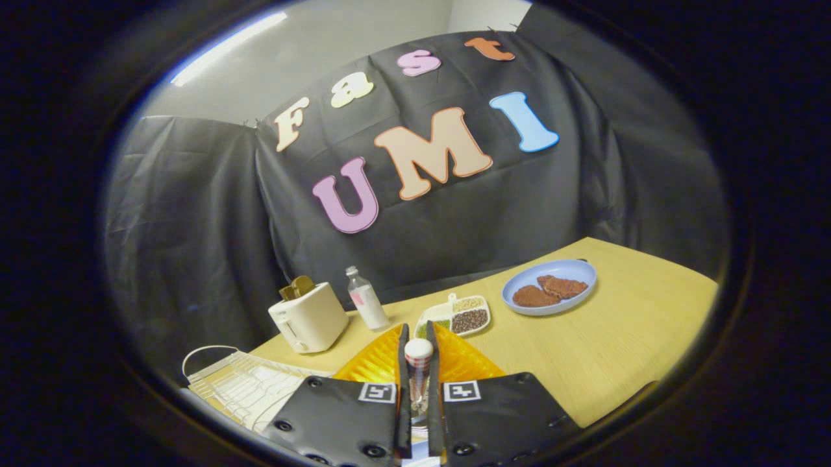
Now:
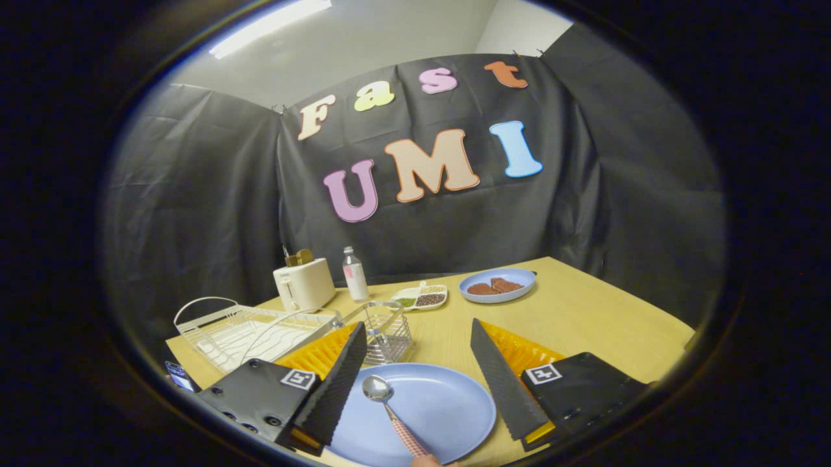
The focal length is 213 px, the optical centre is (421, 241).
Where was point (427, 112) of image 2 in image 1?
[415, 95]
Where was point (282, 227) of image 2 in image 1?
[277, 250]
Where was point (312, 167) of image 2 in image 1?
[297, 178]
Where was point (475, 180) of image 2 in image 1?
[487, 161]
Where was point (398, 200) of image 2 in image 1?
[402, 199]
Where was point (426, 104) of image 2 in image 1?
[412, 87]
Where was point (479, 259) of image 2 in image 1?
[508, 251]
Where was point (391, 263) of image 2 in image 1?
[407, 272]
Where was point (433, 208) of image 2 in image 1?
[444, 201]
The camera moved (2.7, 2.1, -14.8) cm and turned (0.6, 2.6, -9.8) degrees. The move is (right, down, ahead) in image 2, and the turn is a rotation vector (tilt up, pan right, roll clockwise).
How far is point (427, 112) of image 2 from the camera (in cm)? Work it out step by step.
In image 1: (415, 95)
Lens distortion: too large to triangulate
Depth ≈ 83.5 cm
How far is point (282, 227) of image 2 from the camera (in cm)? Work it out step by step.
In image 1: (277, 250)
Lens distortion: too large to triangulate
Depth ≈ 96.3 cm
